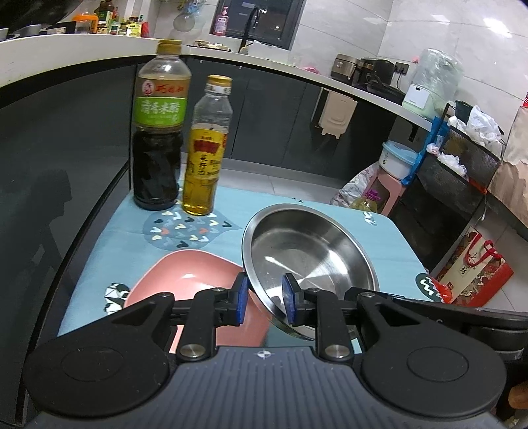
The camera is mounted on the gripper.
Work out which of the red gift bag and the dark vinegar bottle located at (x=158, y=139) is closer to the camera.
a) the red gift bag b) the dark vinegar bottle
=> b
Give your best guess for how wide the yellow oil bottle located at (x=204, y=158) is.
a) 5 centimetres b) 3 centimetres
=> a
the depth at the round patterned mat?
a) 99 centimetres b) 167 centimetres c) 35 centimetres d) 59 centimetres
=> c
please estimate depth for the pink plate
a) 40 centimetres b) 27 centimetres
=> b
